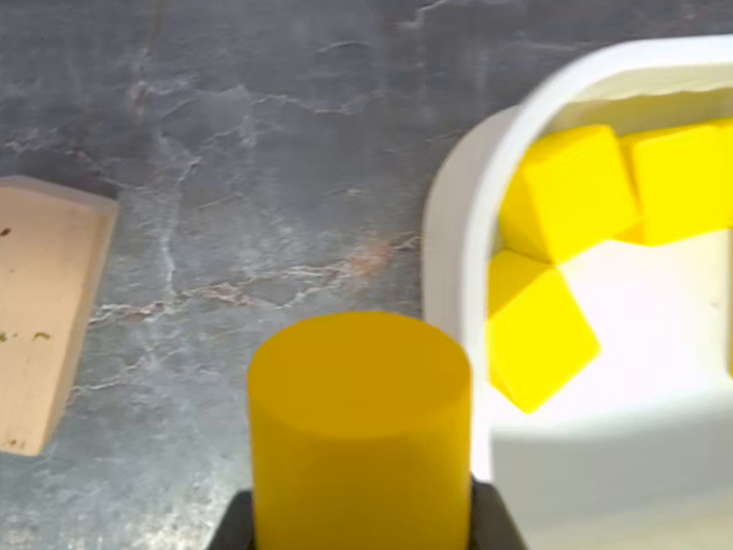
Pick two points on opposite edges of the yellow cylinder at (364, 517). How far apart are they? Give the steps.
Real size ≈ 2.6 cm
Opposite edges: (253, 519), (469, 517)
Apparent size = √((469 − 253)² + (519 − 517)²) = 216 px
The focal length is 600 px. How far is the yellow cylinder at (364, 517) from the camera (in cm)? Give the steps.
Depth = focal length × real size / apparent size = 600 × 2.6 / 216 = 7.2 cm
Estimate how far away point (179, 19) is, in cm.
17.7
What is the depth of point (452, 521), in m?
0.071
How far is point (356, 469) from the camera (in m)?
0.064
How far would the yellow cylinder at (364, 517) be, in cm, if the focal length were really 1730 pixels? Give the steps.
Depth = focal length × real size / apparent size = 1730 × 2.6 / 216 = 20.8 cm
